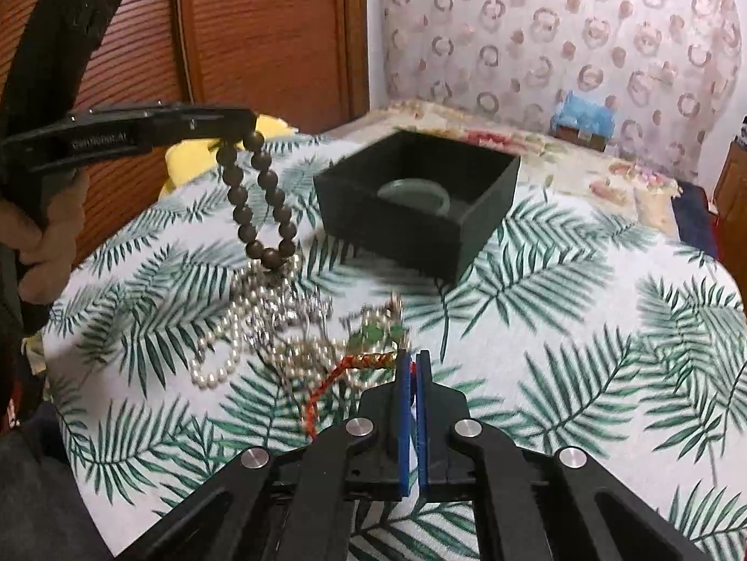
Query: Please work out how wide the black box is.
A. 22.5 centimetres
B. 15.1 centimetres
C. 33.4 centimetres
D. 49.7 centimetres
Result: B
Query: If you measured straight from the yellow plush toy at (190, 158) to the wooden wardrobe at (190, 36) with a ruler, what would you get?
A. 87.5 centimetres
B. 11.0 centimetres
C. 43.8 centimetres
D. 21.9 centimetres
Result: C
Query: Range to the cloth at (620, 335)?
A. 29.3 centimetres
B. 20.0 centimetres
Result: B
